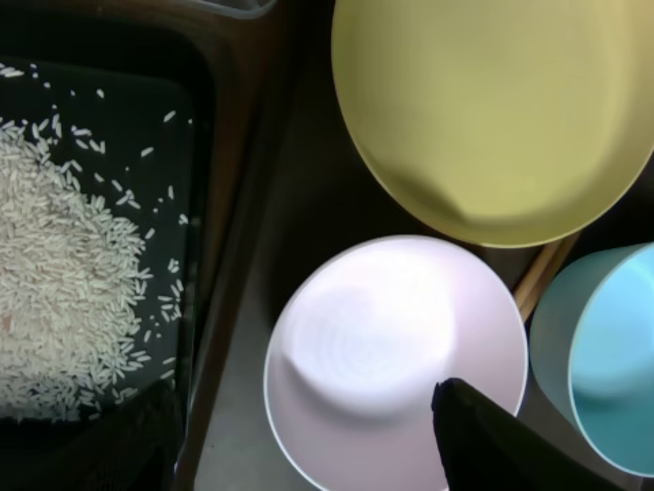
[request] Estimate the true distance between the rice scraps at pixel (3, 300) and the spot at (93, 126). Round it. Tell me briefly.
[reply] Estimated: 0.09 metres.
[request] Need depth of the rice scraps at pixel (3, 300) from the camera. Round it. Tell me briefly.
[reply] I'd estimate 0.19 metres.
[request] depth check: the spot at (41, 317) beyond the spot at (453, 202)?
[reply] nope
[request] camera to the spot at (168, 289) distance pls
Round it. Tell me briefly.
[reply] Depth: 0.21 metres.
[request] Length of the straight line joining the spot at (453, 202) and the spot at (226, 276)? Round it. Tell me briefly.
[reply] Straight line: 0.12 metres.
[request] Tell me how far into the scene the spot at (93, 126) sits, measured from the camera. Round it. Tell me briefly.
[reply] The depth is 0.20 metres.
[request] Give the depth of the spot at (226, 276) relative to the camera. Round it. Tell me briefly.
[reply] The spot at (226, 276) sits about 0.22 metres away.
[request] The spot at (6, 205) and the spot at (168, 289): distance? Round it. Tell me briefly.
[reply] About 0.08 metres.
